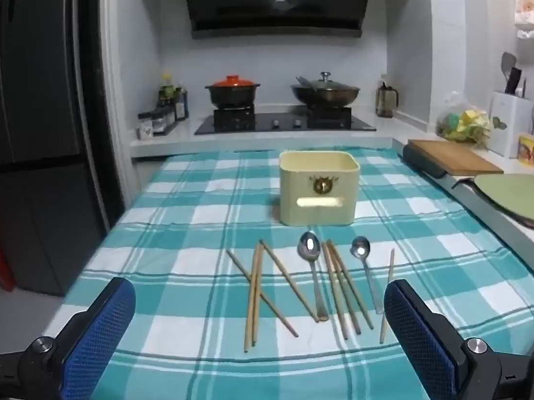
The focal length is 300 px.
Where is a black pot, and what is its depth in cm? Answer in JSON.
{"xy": [224, 97], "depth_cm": 123.6}
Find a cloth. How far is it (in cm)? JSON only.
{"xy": [181, 387], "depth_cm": 28.0}
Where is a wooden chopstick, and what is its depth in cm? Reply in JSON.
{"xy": [266, 248], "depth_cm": 54.0}
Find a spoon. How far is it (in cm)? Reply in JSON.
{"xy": [309, 248], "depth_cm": 51.3}
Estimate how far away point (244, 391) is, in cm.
28.0
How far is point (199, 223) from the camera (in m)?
0.636
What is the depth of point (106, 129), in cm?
96.3
